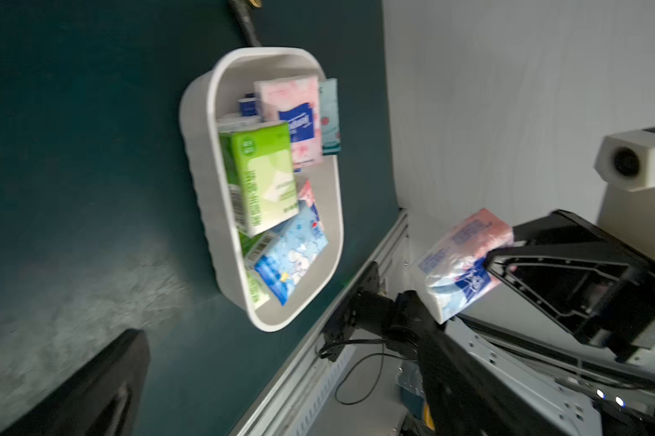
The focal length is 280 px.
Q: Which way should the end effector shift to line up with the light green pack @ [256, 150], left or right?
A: Left.
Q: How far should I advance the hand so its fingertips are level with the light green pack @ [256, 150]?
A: Approx. 13.2 cm.
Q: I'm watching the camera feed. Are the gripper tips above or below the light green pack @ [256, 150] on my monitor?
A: Below.
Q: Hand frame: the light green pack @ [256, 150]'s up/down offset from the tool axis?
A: Up: 1.9 cm.
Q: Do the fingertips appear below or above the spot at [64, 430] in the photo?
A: Above.
